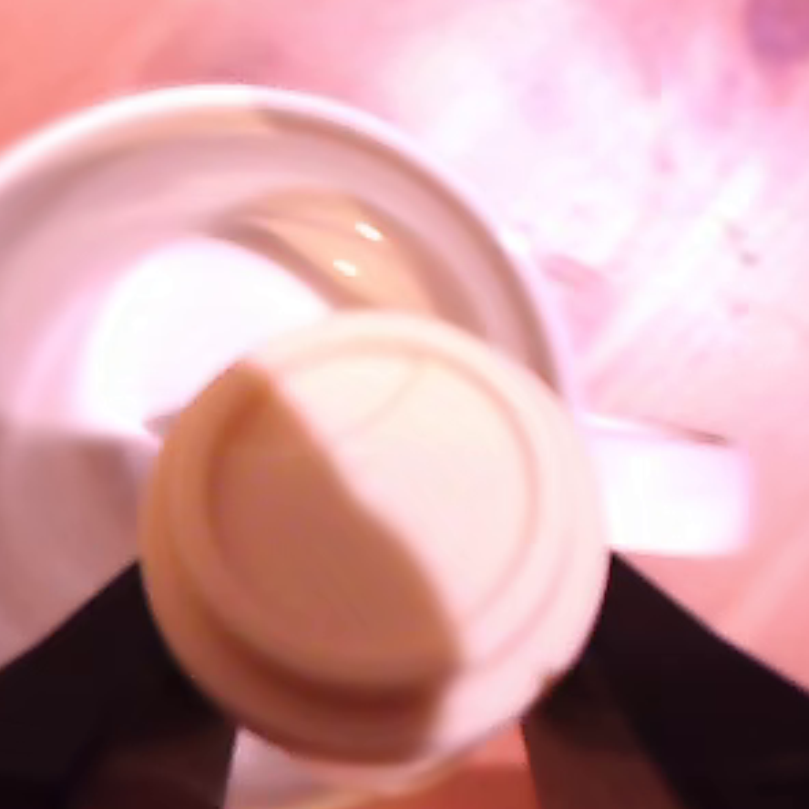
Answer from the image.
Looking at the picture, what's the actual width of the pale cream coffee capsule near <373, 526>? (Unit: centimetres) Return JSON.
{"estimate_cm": 3.2}
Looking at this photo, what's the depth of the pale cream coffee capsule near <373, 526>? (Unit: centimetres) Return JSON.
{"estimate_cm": 8.2}
